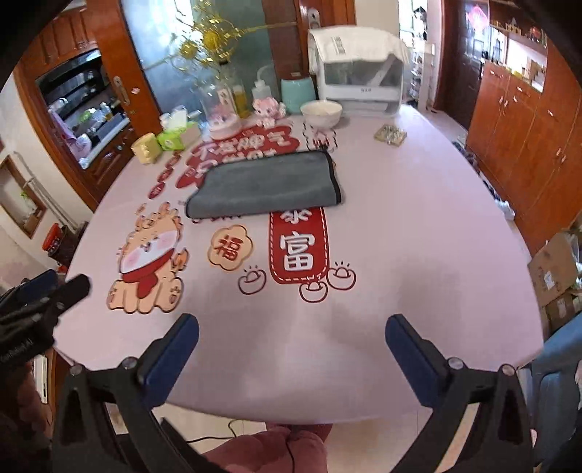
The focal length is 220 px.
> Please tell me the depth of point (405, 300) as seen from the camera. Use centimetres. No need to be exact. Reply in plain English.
I'd estimate 28 cm.
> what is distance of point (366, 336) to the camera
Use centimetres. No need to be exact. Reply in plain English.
Maybe 27 cm.
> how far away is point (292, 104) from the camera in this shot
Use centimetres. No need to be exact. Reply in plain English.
61 cm from the camera.
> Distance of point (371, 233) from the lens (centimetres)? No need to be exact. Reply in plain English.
It's about 35 cm away.
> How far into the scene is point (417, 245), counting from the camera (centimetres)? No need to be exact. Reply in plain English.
Roughly 33 cm.
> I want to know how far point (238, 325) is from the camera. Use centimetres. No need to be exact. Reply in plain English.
The camera is 30 cm from point (238, 325).
